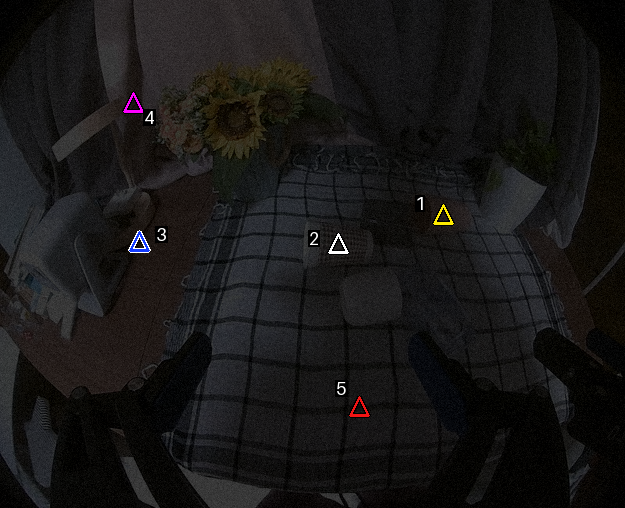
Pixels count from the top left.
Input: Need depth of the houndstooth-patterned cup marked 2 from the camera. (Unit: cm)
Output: 31.6 centimetres
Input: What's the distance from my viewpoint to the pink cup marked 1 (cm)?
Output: 35.0 centimetres
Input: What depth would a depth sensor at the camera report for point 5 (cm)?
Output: 23.9 centimetres
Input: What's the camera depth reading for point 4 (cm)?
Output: 36.7 centimetres
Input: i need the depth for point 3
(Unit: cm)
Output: 41.7 centimetres
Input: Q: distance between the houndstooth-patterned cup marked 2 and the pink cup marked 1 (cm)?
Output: 19.7 centimetres
